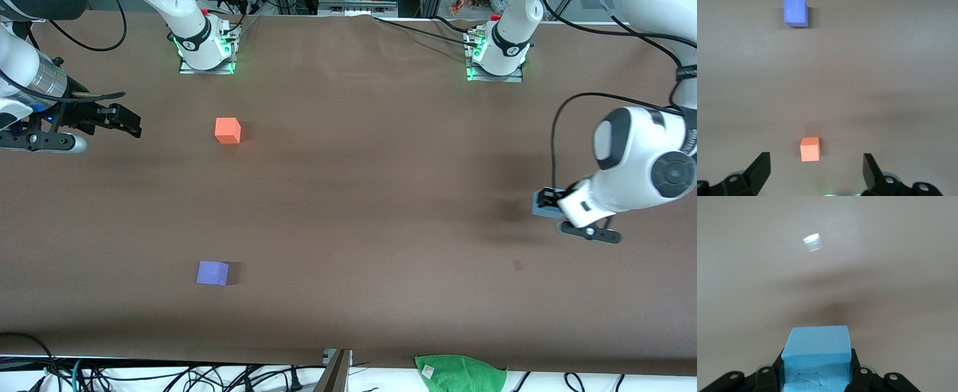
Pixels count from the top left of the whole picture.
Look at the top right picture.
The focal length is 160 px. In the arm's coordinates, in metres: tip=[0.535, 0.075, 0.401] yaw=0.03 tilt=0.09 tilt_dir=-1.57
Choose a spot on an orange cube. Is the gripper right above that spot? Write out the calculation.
Orange cube: pixel (810, 149)
Spot straight below the gripper: (824, 91)
Offset right in the picture ≈ -0.051 m
Offset up in the picture ≈ -0.192 m
Picture right, in the arm's axes = (cos(yaw), sin(yaw)) = (cos(0.03), sin(0.03)) = (1.000, 0.030)
Picture up, in the arm's axes = (-sin(yaw), cos(yaw)) = (-0.030, 1.000)
Move = offset right × picture right + offset up × picture up = -0.051 × (1.000, 0.030) + (-0.192) × (-0.030, 1.000) = (-0.045, -0.194) m
Target = tip + move = (0.535, 0.075) + (-0.045, -0.194) = (0.490, -0.119) m
Distance to move = √((-0.045)² + (-0.194)²) = 0.199 m
Lined up (within 0.02 m)? 0.199 ≥ 0.02, so no
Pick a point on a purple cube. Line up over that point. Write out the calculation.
Purple cube: pixel (795, 12)
Spot straight below the gripper: (824, 91)
Offset right in the picture ≈ -0.076 m
Offset up in the picture ≈ 0.237 m
Picture right, in the arm's axes = (cos(yaw), sin(yaw)) = (cos(0.03), sin(0.03)) = (1.000, 0.030)
Picture up, in the arm's axes = (-sin(yaw), cos(yaw)) = (-0.030, 1.000)
Move = offset right × picture right + offset up × picture up = -0.076 × (1.000, 0.030) + 0.237 × (-0.030, 1.000) = (-0.083, 0.235) m
Target = tip + move = (0.535, 0.075) + (-0.083, 0.235) = (0.452, 0.310) m
Distance to move = √((-0.083)² + 0.235²) = 0.249 m
Lined up to begin with (within 0.02 m)? 0.249 ≥ 0.02, so no
